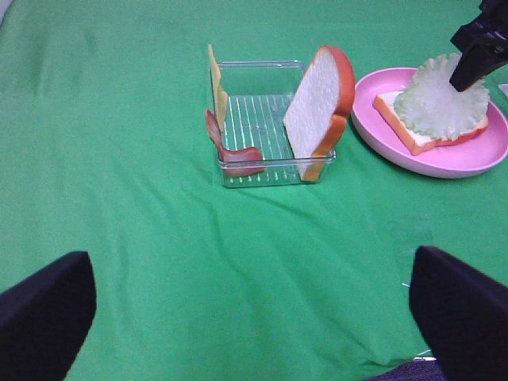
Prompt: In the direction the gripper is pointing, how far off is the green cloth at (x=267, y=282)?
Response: 22.3 centimetres.

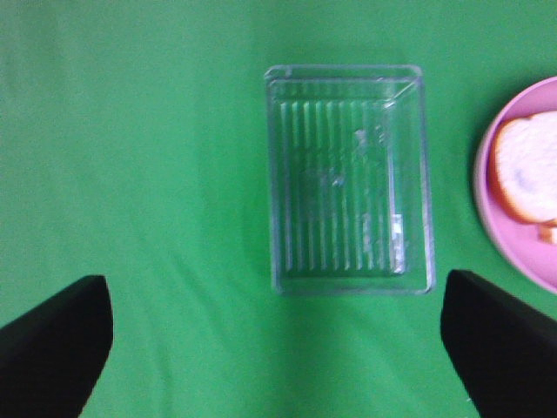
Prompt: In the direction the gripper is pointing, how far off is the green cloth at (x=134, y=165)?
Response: 27.7 centimetres.

